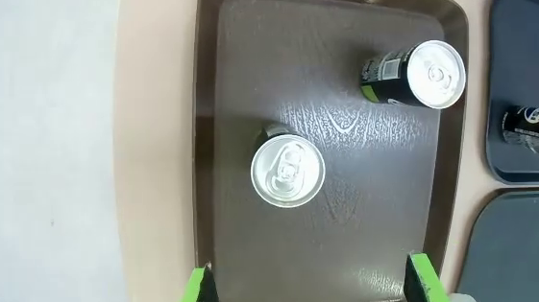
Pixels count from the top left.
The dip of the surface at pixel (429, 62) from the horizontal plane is 4 deg.
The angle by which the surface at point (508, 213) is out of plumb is 89 deg.
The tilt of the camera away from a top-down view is 10 deg.
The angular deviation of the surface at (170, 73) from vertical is 90 deg.
